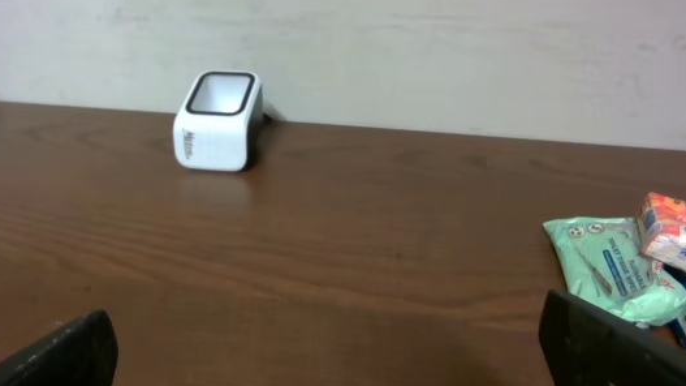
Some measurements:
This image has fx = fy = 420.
The distance from the camera to the surface at (219, 89) is 0.505 meters.
From where the picture was taken, the surface at (599, 51) is about 0.534 meters away.
Of the surface at (123, 59) and the surface at (83, 230), the one farther from the camera is the surface at (123, 59).
Along the camera's viewing axis, the surface at (211, 264) is 0.361 meters out.
